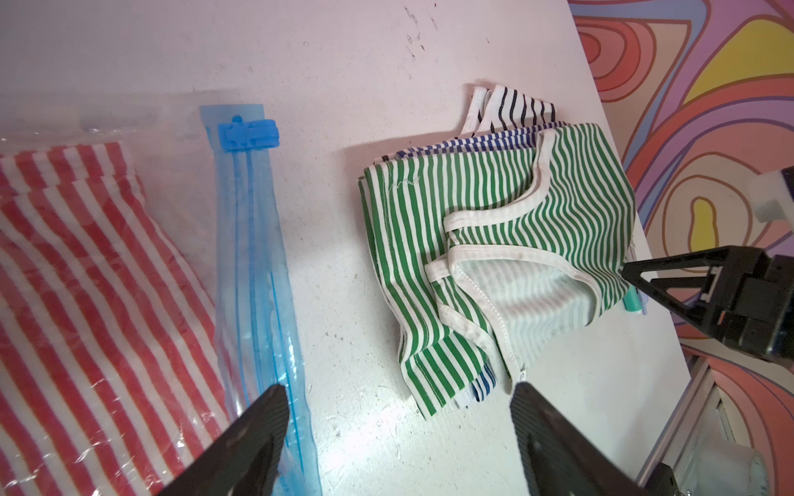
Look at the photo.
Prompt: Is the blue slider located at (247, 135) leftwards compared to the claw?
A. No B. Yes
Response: B.

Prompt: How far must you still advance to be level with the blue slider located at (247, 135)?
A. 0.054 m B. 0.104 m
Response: B.

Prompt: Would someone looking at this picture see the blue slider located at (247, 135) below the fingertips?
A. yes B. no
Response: B.

